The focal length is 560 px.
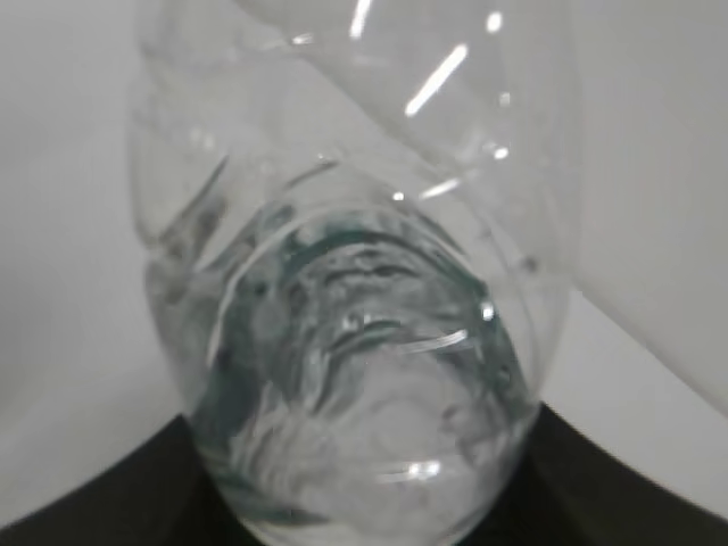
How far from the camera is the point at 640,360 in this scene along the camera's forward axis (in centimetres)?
48.1

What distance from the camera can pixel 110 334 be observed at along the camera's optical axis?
24.5 centimetres

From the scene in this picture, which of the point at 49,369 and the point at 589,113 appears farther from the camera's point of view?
the point at 589,113

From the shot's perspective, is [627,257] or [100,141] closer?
[100,141]

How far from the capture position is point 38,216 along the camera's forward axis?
260mm

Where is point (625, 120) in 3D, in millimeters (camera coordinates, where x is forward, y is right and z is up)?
(421, 193, 99)

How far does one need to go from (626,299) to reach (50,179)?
0.439 m

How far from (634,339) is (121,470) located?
0.503 m

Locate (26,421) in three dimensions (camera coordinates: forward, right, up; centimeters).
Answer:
(20.7, -12.5, -6.2)

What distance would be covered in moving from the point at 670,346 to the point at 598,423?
139 mm

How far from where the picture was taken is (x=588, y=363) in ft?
1.428

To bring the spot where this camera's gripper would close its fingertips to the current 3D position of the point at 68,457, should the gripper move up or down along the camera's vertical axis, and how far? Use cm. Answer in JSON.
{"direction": "down", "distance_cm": 5.0}

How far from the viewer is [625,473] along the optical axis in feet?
0.242

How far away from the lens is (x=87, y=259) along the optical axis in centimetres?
26.0

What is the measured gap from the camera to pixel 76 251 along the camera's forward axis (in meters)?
0.260

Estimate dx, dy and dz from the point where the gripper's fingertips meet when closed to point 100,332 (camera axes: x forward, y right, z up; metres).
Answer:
(0.122, -0.114, -0.009)

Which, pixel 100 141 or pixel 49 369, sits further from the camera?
pixel 100 141

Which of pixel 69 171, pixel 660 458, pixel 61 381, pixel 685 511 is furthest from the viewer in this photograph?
pixel 660 458

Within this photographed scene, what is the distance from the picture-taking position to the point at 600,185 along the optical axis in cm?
45.1

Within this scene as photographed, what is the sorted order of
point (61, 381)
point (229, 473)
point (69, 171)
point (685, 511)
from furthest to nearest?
point (69, 171), point (61, 381), point (229, 473), point (685, 511)

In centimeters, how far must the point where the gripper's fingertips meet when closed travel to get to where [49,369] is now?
16.2

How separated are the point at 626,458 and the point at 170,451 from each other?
0.384 m

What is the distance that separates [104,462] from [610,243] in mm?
406

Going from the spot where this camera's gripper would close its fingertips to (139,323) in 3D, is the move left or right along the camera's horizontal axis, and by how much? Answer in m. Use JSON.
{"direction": "left", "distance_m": 0.102}

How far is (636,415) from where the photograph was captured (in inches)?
16.71

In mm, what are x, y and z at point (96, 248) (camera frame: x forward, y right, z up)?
(267, -128, 2)

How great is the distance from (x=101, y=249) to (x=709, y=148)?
0.402m
